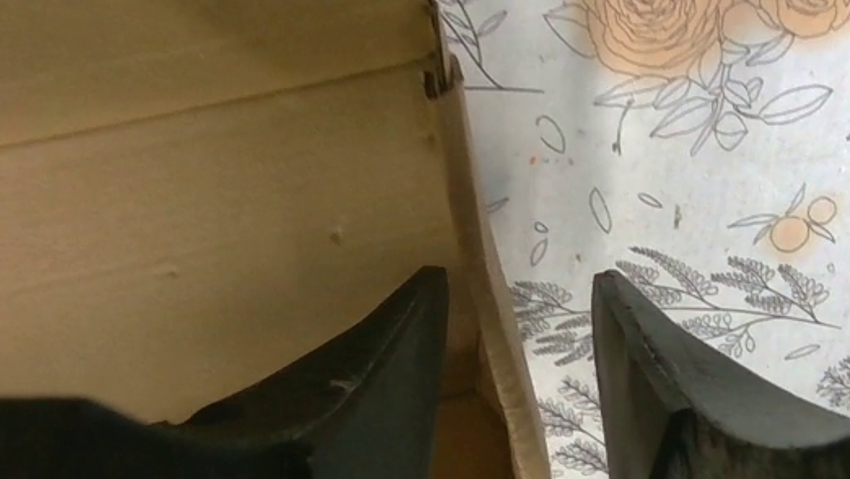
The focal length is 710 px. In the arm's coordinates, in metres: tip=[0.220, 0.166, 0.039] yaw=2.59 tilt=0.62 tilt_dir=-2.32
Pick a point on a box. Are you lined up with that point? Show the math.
Box: pixel (148, 163)
Where the gripper would land if lowered vertically: (501, 234)
Gap right in the image ≈ -0.082 m
Gap up in the image ≈ 0.023 m
Image right, in the arm's axes = (cos(yaw), sin(yaw)) = (cos(2.59), sin(2.59)) = (-0.852, 0.524)
Image up, in the arm's axes = (-sin(yaw), cos(yaw)) = (-0.524, -0.852)
Move = gap right * image right + gap up * image up = -0.082 * (-0.852, 0.524) + 0.023 * (-0.524, -0.852) = (0.058, -0.063) m
Target = tip + move = (0.220, 0.166) + (0.058, -0.063) = (0.278, 0.103) m
Length of the move = sqrt(0.058^2 + (-0.063)^2) = 0.086 m
Lined up (within 0.02 m)? 0.086 >= 0.02, so no
